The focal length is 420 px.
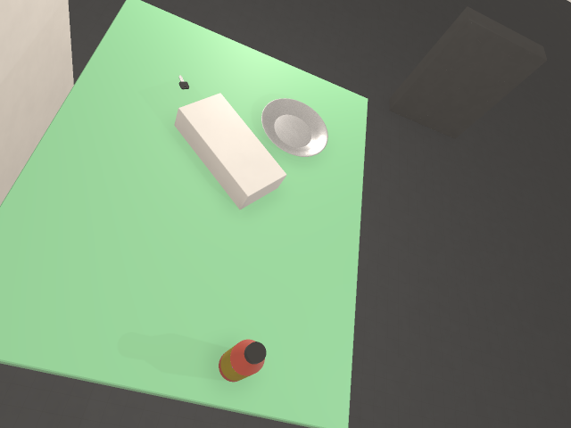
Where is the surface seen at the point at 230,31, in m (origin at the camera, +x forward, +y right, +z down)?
(2.366, -0.311, -1.033)

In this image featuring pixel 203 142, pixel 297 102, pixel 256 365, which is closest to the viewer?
pixel 256 365

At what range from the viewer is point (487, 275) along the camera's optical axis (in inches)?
88.24

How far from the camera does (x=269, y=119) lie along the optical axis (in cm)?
98.7

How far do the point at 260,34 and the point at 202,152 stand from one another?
184.7 cm

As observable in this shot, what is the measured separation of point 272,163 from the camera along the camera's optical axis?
2.848 feet

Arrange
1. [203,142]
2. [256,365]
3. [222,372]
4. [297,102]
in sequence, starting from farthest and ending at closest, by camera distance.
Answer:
[297,102] → [203,142] → [222,372] → [256,365]

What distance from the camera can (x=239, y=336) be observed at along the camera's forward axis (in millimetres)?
737

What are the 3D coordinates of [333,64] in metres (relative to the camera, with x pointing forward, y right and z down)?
(2.576, 0.294, -0.921)

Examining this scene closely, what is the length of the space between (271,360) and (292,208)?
32.2 cm

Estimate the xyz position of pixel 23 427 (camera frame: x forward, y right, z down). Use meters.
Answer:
(1.238, -0.776, 0.633)

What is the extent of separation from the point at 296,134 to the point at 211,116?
23.0 centimetres

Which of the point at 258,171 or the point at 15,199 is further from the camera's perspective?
the point at 258,171

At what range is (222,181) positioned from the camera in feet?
2.795

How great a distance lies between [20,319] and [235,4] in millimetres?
2337

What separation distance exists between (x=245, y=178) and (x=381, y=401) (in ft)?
4.219

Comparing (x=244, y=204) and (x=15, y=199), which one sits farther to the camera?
(x=244, y=204)

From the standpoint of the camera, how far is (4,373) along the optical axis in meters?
1.281

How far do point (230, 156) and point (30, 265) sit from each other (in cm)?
39.4

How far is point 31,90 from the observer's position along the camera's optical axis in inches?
40.61

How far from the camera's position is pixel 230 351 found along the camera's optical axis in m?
0.650

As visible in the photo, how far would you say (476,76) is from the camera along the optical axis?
7.464ft
